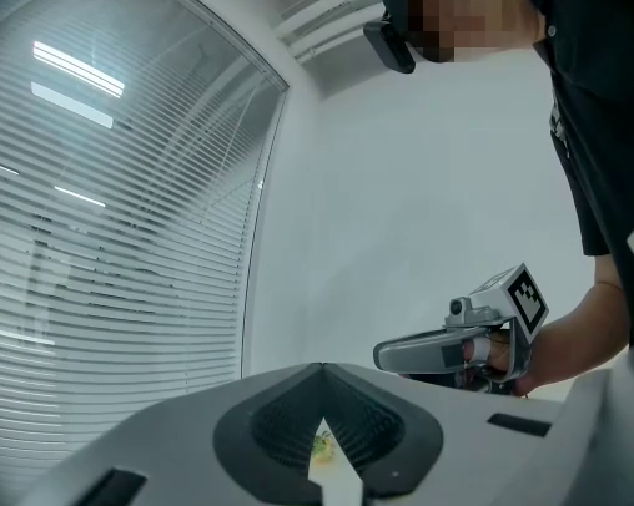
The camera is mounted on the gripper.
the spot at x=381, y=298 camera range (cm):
57.5
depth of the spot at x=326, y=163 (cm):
92.5
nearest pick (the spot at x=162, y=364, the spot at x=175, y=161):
spot at x=162, y=364
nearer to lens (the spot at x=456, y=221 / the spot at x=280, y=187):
spot at x=456, y=221
